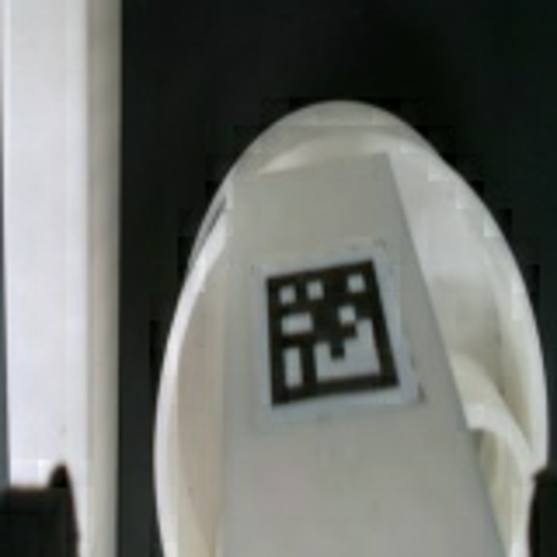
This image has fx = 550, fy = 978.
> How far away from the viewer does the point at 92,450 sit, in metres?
0.145
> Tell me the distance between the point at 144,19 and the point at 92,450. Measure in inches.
2.7
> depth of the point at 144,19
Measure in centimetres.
15.4
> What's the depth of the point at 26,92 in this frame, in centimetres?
12.6
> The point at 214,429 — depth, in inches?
6.4
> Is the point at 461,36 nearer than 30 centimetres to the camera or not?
yep
